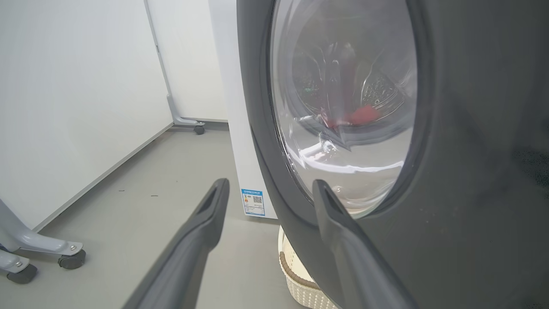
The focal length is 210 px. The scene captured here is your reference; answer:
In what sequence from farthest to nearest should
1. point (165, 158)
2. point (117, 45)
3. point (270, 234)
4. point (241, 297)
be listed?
point (165, 158) > point (117, 45) > point (270, 234) > point (241, 297)

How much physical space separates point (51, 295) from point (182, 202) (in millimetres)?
419

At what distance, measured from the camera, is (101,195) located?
0.84m

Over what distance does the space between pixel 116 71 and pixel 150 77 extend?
20.8cm

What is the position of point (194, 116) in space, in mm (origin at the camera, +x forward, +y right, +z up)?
(1277, -482, 316)

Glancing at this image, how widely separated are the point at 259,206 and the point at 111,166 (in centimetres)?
70.5

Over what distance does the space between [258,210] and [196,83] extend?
2.880 feet

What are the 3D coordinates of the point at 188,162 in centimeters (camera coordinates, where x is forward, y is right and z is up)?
(102.9, -42.1, 2.2)

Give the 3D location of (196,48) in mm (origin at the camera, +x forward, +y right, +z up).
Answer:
(1053, -396, 612)

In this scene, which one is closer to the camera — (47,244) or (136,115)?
(47,244)

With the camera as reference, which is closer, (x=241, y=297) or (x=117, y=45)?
(x=241, y=297)

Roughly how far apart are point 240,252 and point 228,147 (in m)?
0.66

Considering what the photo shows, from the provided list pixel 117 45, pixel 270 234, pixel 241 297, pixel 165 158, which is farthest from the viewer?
pixel 165 158

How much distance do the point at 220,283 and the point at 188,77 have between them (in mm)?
1062

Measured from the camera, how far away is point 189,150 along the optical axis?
1144mm

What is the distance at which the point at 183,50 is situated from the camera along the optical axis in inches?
42.07

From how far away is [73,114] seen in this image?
0.70 meters

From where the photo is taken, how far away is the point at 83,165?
2.471ft

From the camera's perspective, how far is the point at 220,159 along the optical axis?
1044 mm

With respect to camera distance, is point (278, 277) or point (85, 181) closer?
point (278, 277)

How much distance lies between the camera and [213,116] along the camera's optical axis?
1.26m

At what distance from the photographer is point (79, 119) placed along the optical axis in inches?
28.40

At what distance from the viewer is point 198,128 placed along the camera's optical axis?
4.260 ft
